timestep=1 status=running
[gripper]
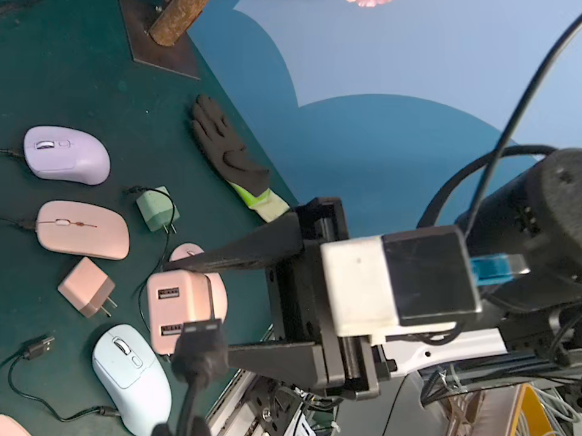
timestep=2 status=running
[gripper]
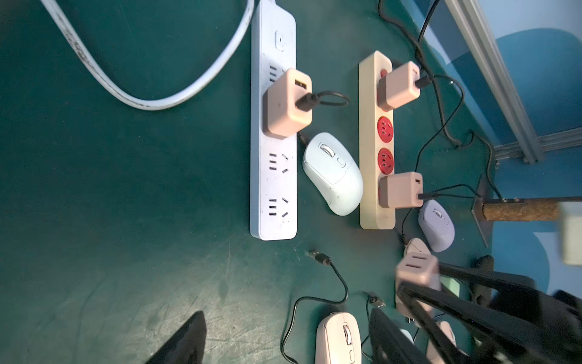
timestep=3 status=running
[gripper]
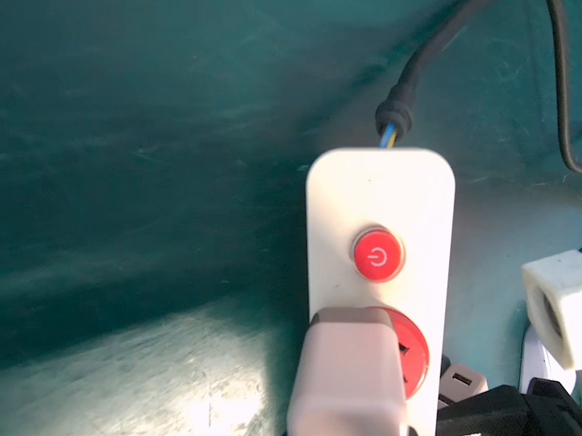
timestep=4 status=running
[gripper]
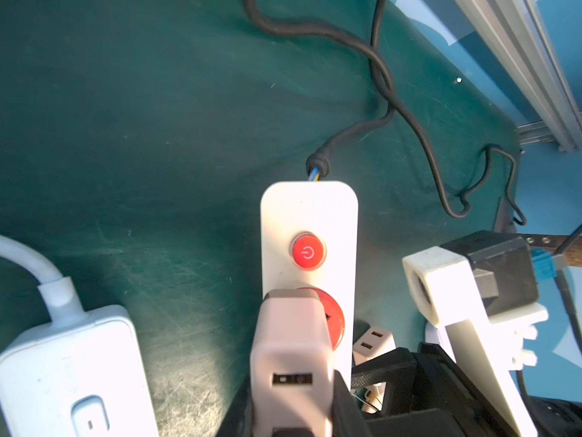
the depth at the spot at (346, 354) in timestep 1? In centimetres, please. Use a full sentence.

The spot at (346, 354) in timestep 1 sits 24.1 centimeters from the camera.

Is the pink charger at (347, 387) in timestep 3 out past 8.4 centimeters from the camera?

no

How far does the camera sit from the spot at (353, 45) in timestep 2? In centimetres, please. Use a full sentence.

Seen from the camera, the spot at (353, 45) in timestep 2 lies at a depth of 31.4 centimeters.

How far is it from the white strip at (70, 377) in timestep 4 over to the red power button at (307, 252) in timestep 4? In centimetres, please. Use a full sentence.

Between the white strip at (70, 377) in timestep 4 and the red power button at (307, 252) in timestep 4, the distance is 10.7 centimeters.

